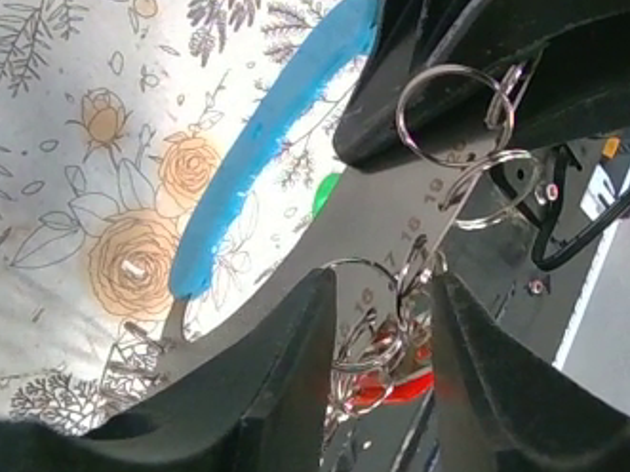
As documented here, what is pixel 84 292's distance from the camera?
27.2 cm

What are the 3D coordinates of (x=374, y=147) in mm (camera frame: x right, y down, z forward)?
(14, -21, 174)

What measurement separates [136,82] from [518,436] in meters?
0.242

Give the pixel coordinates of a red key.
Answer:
[404,391]

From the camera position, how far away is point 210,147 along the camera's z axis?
0.300 m

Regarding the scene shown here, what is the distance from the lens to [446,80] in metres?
0.147

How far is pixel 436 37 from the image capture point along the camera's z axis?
0.155 metres

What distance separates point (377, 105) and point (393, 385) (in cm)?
6.4

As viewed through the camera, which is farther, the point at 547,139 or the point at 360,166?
the point at 360,166

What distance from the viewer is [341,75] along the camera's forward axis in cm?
33.9

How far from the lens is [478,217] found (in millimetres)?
372

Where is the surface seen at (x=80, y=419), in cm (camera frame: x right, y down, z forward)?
(-8.0, 6.3, 27.2)

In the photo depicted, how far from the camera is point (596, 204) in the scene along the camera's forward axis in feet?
1.474

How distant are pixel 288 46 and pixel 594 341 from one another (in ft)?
0.887

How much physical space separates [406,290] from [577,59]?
5.8 centimetres

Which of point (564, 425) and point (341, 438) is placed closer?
point (564, 425)

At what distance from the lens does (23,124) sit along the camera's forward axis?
0.259m

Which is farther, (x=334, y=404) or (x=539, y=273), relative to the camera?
(x=539, y=273)
